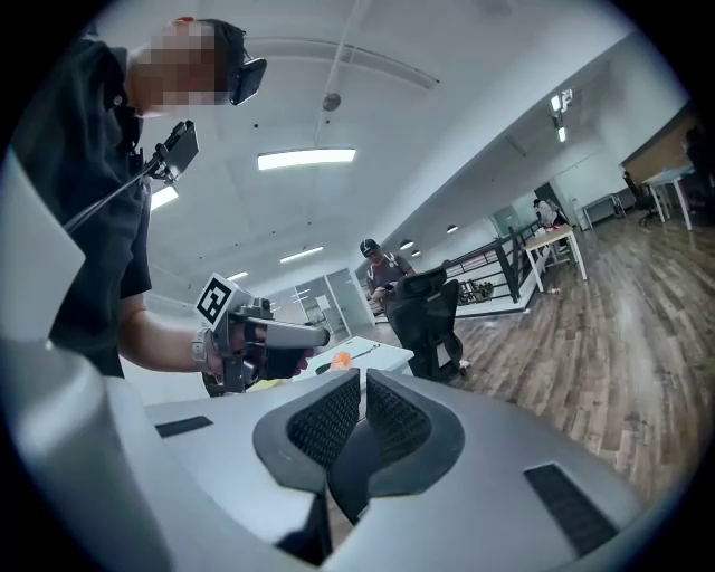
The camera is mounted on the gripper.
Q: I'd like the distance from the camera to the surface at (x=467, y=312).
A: 269 centimetres
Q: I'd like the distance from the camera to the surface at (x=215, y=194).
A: 212 centimetres
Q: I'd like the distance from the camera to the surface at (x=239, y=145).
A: 162 centimetres
